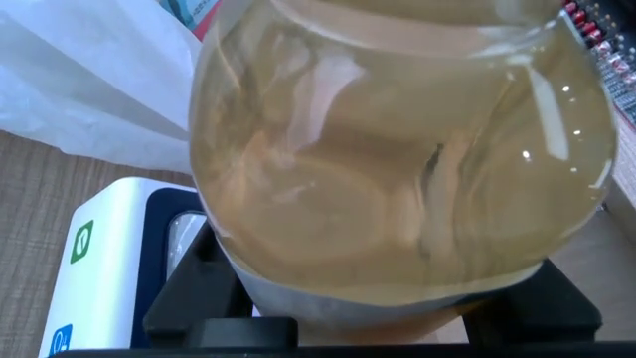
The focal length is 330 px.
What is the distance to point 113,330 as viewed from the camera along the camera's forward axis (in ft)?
0.40

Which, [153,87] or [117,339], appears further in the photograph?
[153,87]

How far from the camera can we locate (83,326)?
4.98 inches

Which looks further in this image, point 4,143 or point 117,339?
point 4,143

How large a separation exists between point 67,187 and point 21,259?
0.04 m

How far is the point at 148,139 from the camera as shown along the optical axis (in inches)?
7.10

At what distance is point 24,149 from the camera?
0.558 feet

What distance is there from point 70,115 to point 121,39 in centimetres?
4.6

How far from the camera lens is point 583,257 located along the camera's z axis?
1.096ft

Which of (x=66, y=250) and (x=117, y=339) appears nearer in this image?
(x=117, y=339)

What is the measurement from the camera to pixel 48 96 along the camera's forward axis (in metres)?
0.15

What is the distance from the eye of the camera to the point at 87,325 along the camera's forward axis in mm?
125

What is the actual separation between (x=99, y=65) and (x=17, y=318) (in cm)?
12.2

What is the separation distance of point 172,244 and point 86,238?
1.58 inches

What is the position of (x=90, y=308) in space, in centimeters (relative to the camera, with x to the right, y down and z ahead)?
(-9.1, 5.4, 12.8)

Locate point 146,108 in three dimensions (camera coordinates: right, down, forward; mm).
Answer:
(-93, -36, 175)

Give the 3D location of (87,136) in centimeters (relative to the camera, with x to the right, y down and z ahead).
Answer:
(-11.6, -1.9, 16.2)

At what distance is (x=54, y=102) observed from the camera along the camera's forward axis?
0.502ft

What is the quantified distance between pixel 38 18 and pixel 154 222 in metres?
0.11

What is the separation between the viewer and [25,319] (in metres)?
0.14

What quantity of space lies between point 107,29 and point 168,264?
0.11 m
